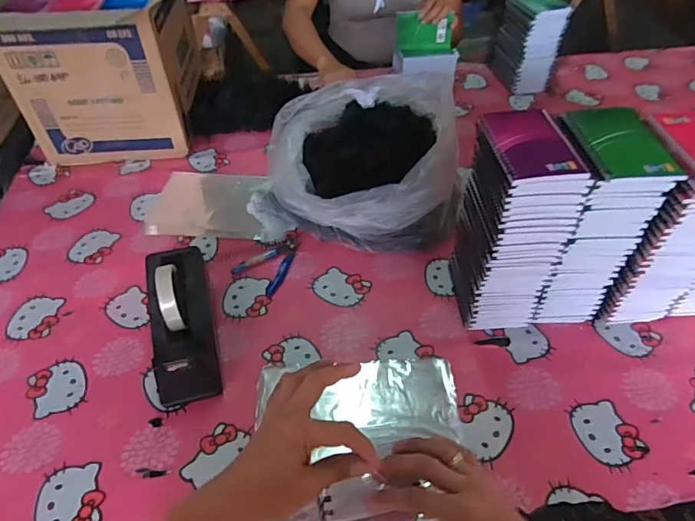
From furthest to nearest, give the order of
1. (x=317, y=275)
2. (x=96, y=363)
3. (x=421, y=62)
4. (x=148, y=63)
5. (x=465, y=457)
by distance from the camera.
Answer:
(x=421, y=62) > (x=148, y=63) > (x=317, y=275) > (x=96, y=363) > (x=465, y=457)

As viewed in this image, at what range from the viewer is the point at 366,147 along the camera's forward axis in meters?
0.759

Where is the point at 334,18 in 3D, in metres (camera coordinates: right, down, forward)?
(-0.036, -0.699, 1.373)

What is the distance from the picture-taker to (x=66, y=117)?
93.8cm

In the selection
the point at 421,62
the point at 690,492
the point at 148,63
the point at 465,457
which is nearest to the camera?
the point at 465,457

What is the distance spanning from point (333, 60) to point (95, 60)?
0.502 metres

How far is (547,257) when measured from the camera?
0.596m

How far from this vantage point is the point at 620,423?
1.977 feet

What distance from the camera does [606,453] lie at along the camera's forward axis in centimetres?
57.4

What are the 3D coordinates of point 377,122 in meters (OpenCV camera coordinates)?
(0.049, -0.225, 0.775)

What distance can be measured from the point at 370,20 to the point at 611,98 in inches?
26.24

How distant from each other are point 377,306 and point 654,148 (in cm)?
40.9

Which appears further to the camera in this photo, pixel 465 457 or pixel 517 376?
pixel 517 376

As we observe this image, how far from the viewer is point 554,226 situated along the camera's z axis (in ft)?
1.795

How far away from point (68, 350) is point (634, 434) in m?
0.772

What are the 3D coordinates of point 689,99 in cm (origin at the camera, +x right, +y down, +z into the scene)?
(85.6, -40.2, 119.4)

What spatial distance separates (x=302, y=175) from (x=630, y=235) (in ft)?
1.607

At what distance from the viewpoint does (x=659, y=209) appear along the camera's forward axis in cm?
54.7

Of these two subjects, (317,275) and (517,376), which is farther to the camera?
(317,275)

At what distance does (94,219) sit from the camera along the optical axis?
2.931 feet

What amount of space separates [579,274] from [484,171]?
7.54 inches

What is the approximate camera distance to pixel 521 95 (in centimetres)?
118.8
